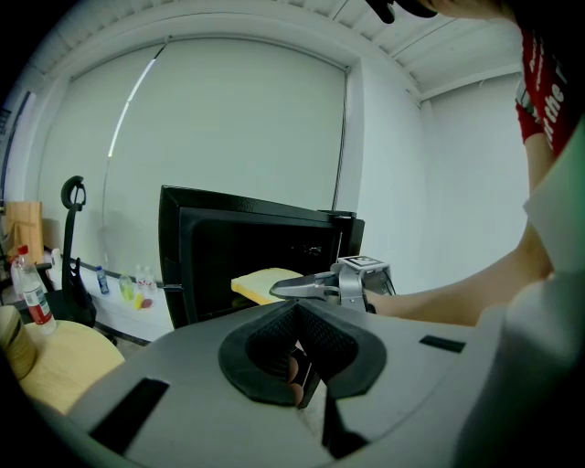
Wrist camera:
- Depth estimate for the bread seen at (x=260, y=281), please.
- 25.9 cm.
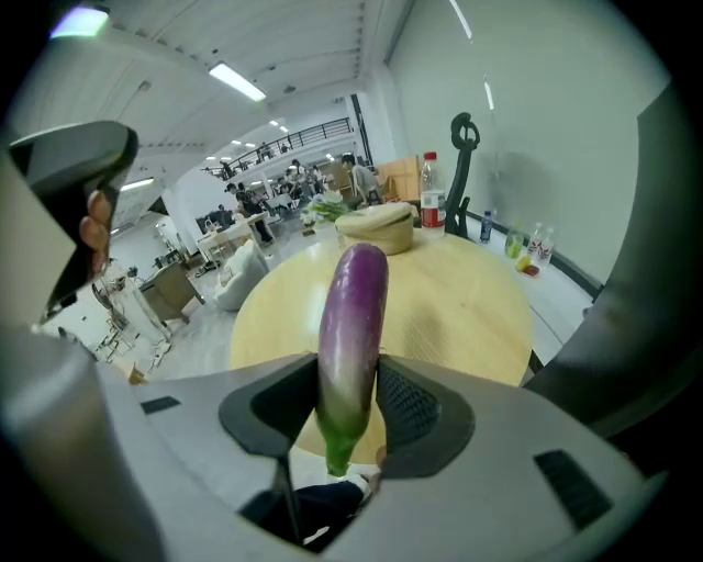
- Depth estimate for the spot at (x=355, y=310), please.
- 9.9 cm.
